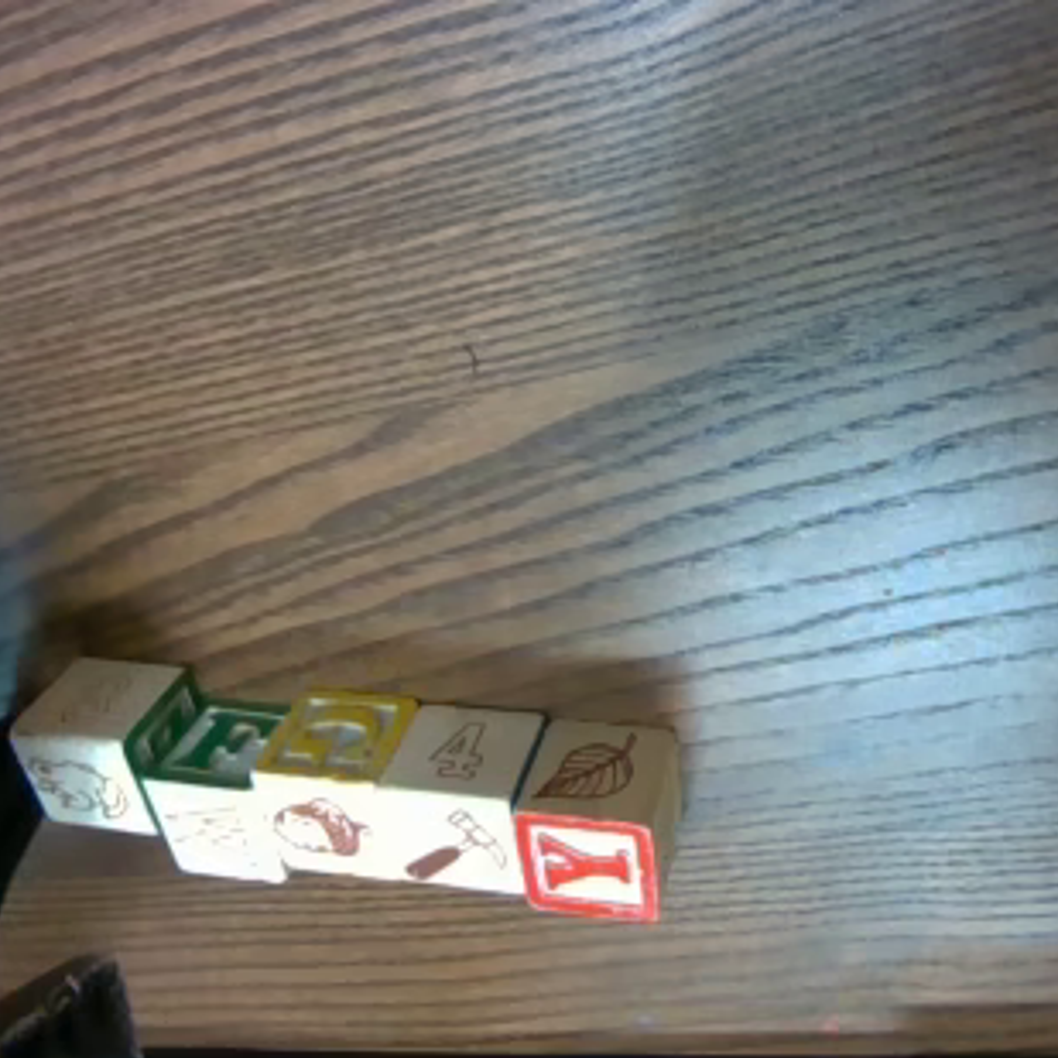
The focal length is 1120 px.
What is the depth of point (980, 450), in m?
0.19
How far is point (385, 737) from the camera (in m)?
0.25
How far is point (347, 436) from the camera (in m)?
0.22
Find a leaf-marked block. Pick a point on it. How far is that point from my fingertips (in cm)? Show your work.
Where the fingertips would meet: at (607, 1019), depth ≈ 9.5 cm
Leaf-marked block: at (600, 789), depth ≈ 23.3 cm
Ahead = object depth - fingertip depth = 23.3 - 9.5 = 13.8 cm
Right of the fingertips ≈ -0.2 cm
Down from the fingertips ≈ 0.2 cm
Distance = √(ahead² + right² + down²) = √(13.8² + (-0.2)² + 0.2²) = 13.8 cm
